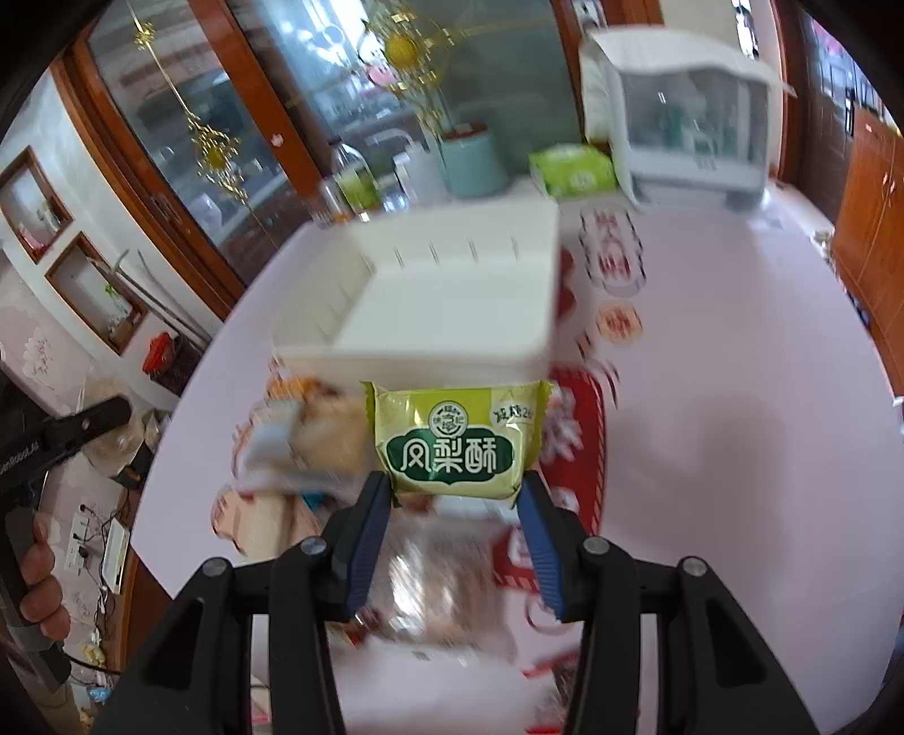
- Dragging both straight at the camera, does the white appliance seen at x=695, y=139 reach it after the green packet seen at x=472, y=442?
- yes
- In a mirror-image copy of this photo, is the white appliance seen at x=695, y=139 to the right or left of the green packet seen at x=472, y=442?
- left
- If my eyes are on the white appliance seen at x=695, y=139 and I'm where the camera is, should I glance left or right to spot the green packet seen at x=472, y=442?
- left
